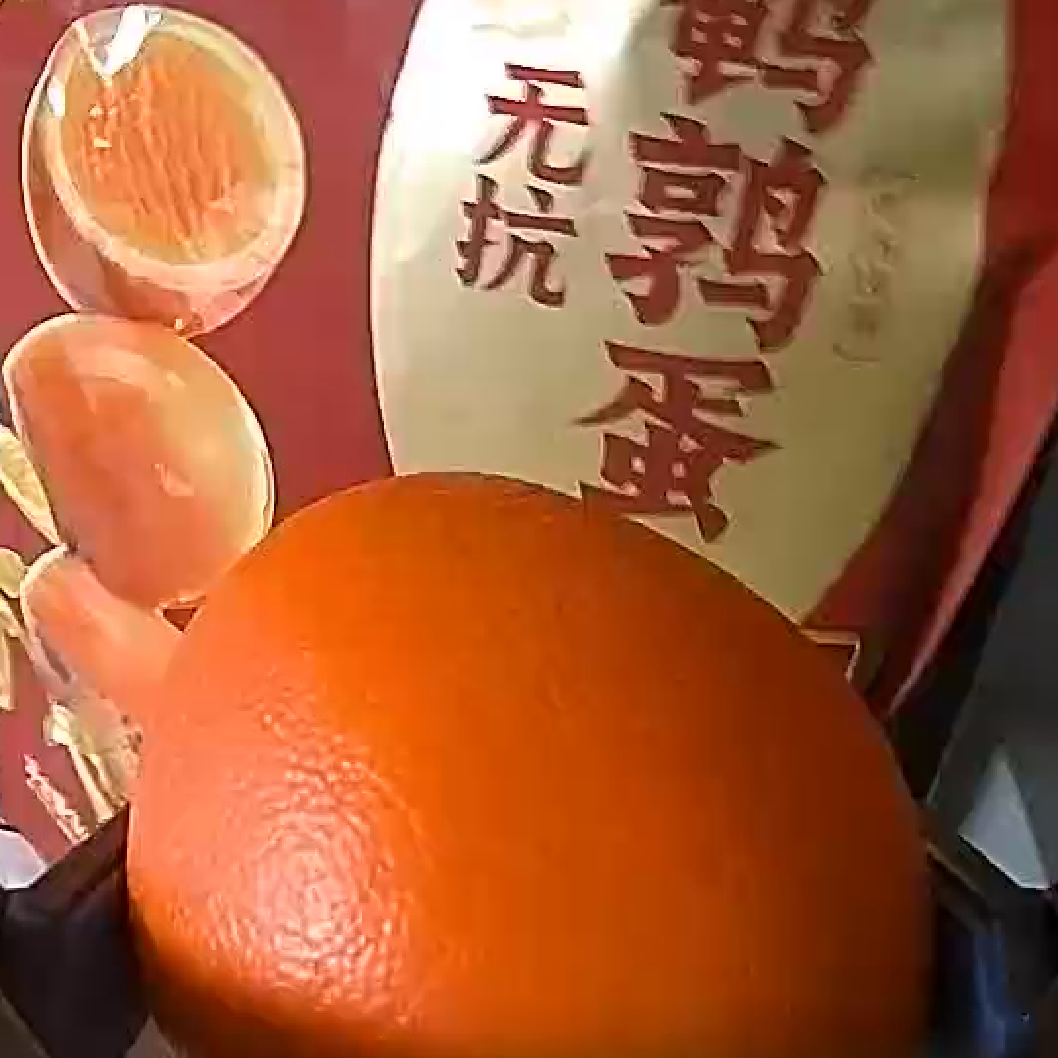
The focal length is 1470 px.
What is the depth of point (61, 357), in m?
0.334
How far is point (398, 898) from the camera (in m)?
0.094
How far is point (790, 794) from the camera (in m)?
0.101
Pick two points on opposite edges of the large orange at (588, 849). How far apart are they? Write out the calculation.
Physical size ≈ 6.2 cm
Edge pixels: (126, 849), (927, 849)
Apparent size = 927 − 126 = 801 px
